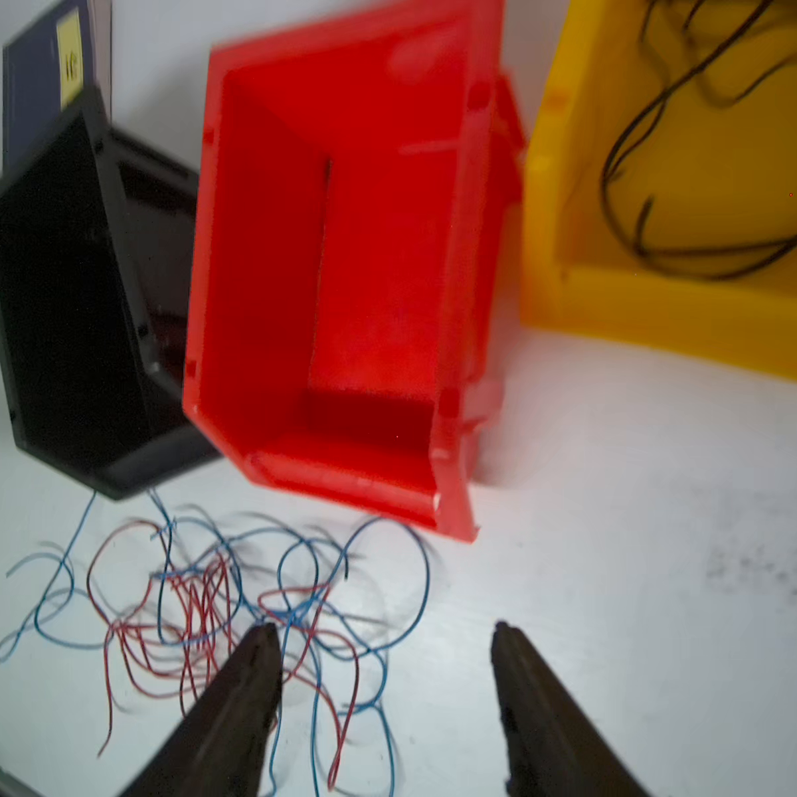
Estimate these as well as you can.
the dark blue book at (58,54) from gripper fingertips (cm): 45
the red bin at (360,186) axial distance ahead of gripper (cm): 19
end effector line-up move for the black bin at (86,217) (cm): left 19 / up 5
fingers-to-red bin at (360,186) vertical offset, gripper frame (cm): up 7
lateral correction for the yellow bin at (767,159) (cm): right 14
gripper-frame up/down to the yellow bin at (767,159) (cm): up 9
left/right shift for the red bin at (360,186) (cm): left 1
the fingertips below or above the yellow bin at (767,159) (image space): below
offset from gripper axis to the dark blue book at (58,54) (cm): left 24 / up 15
